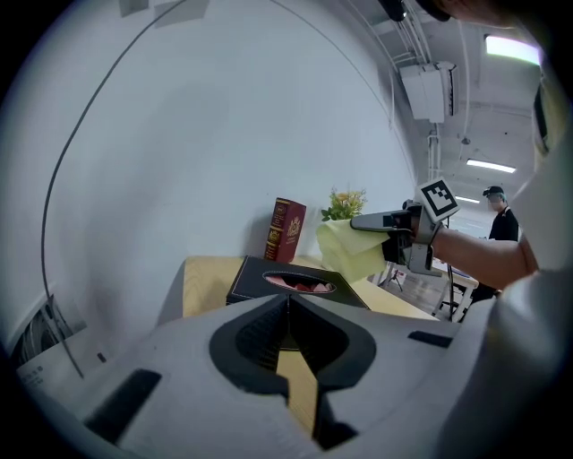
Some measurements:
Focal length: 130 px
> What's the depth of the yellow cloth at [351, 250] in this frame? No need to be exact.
0.24 metres
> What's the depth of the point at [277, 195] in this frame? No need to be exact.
0.48 metres
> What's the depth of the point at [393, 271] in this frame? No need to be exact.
2.01 metres
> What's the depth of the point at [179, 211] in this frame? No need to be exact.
0.31 metres
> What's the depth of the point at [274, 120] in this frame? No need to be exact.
0.40 metres
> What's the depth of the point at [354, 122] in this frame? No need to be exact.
0.66 metres
